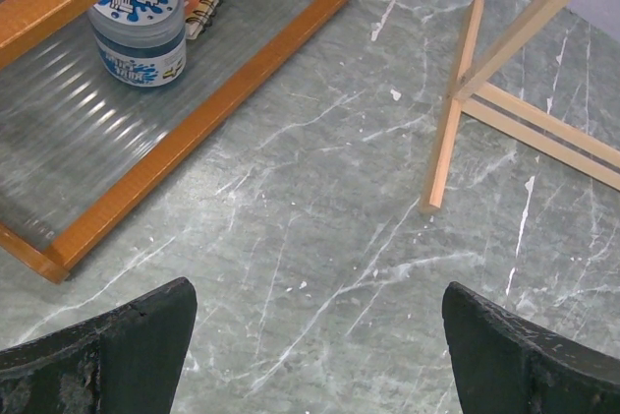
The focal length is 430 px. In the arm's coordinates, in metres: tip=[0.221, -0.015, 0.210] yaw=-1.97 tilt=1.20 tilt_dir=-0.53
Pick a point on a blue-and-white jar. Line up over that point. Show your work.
Blue-and-white jar: at (139, 40)
Where the gripper would land: (244, 330)
Error right in the picture ≈ -0.095 m
Error up in the picture ≈ 0.186 m
Picture right, in the arm's axes = (cos(yaw), sin(yaw)) = (cos(-1.97), sin(-1.97)) = (-0.389, -0.921)
Picture up, in the arm's axes = (-sin(yaw), cos(yaw)) = (0.921, -0.389)
Move = error right × picture right + error up × picture up = -0.095 × (-0.389, -0.921) + 0.186 × (0.921, -0.389) = (0.208, 0.015) m
Target = tip + move = (0.221, -0.015) + (0.208, 0.015) = (0.429, 0.000) m
Distance to move = √(0.208² + 0.015²) = 0.209 m
Lined up to begin with (within 0.02 m)? 0.209 ≥ 0.02, so no
